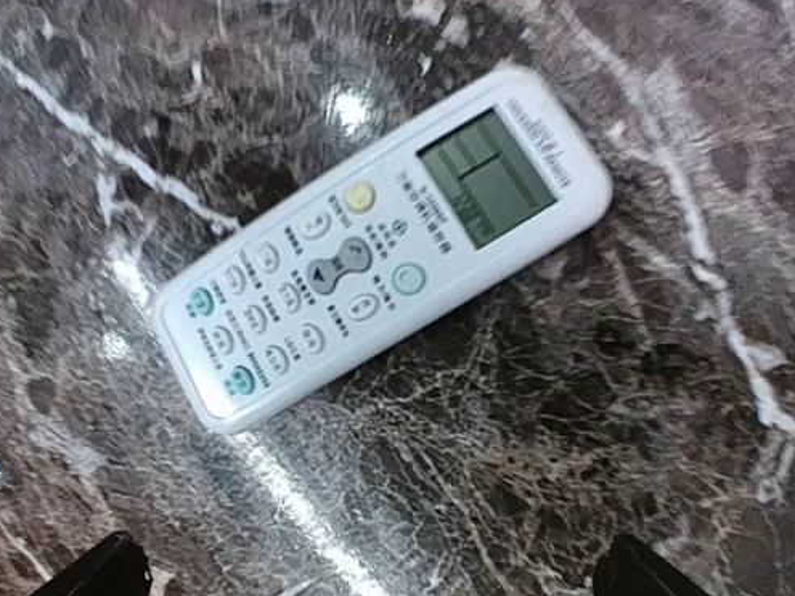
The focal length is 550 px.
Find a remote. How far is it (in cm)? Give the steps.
Pixel: (489, 180)
Edges: (329, 173), (422, 327)
Size in the image = √((422 - 329)² + (327 - 173)²) = 180 px
True size ≈ 4.8 cm
Distance from the camera = focal length · true size / size in the image = 550 · 4.8 / 180 = 14.7 cm
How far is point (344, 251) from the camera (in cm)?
14.3
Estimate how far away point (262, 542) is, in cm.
16.7
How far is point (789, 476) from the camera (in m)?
0.133
